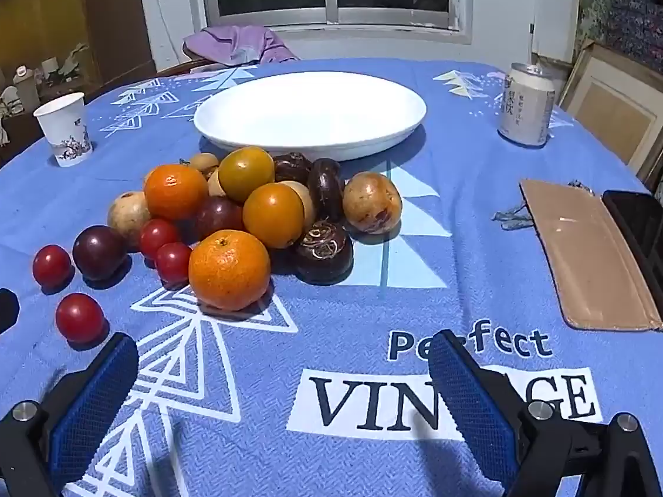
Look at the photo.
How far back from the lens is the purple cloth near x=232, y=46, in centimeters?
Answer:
113.9
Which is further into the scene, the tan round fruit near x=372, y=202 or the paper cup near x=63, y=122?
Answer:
paper cup
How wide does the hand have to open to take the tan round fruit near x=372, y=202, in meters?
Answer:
0.040
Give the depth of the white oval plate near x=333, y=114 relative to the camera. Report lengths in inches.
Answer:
16.6
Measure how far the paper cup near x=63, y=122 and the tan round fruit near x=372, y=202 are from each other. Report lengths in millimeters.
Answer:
380
